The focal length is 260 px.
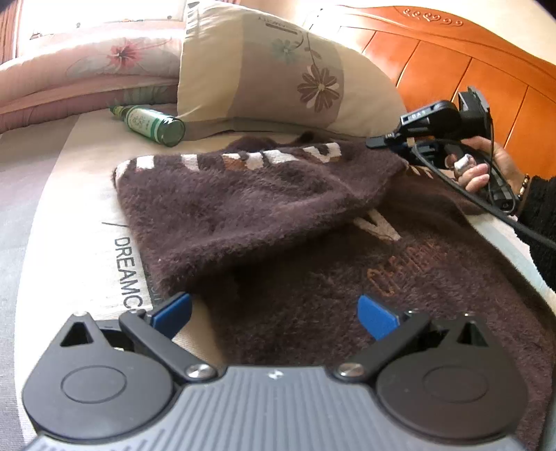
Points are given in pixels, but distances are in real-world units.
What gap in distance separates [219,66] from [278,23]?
0.199 meters

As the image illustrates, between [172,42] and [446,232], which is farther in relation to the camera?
[172,42]

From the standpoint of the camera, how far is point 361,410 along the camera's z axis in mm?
46

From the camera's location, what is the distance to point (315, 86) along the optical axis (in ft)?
1.531

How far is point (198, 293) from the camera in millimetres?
168

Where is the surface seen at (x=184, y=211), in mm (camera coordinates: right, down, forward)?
(-81, -18, 216)

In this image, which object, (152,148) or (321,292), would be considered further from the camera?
(152,148)

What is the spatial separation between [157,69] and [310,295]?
1.994 feet

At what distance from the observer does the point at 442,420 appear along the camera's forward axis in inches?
1.39

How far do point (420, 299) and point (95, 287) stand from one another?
0.905 feet

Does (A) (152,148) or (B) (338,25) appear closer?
(A) (152,148)

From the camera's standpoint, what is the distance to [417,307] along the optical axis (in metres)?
0.200

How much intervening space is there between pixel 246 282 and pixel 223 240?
0.114 feet

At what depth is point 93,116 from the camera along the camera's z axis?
17.51 inches

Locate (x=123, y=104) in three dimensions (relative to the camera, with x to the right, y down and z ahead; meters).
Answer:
(-0.386, -0.319, 0.511)

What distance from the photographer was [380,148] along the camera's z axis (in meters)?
0.339

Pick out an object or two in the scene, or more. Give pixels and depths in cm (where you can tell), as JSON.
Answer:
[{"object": "wooden headboard", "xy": [452, 62], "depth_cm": 67.7}, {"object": "green bottle", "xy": [153, 123], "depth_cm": 35.6}, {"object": "bed", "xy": [70, 215], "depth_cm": 20.6}, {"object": "pillow", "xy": [264, 69], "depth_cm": 41.2}, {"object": "white-striped band", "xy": [243, 158]}]

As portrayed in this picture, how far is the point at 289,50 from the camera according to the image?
430mm
